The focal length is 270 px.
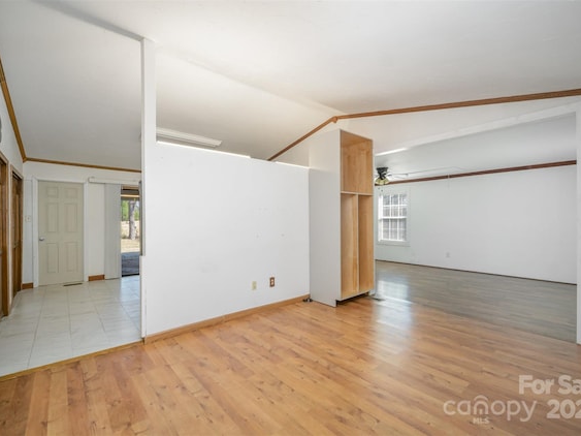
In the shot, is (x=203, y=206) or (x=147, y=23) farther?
(x=203, y=206)

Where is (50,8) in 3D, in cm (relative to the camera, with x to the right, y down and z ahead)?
(-198, -172, 228)

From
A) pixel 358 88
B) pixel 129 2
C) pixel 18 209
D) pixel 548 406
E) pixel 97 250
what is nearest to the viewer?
pixel 548 406

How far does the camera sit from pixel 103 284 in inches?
207

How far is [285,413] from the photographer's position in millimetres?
1708

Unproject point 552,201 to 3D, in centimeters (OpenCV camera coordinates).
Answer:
(533, -33, 545)

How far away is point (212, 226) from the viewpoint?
10.5 feet

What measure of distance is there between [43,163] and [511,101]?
7.39m

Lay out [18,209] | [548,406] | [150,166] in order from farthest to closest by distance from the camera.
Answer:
1. [18,209]
2. [150,166]
3. [548,406]

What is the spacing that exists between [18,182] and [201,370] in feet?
16.2

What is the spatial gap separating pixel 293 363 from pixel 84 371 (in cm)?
169

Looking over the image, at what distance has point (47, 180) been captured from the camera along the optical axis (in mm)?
5189

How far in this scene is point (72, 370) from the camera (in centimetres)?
224

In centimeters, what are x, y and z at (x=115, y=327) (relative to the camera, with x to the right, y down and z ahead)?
(-197, 123, 311)

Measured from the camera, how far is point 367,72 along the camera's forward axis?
2.86m

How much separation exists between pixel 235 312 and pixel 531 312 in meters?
3.90

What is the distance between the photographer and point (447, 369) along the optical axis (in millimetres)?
2182

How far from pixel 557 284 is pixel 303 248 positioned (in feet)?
16.9

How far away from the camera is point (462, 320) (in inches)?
128

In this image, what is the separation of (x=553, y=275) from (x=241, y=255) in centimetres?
628

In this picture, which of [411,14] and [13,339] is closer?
[411,14]

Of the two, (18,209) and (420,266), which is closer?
(18,209)

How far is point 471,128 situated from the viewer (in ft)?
11.0
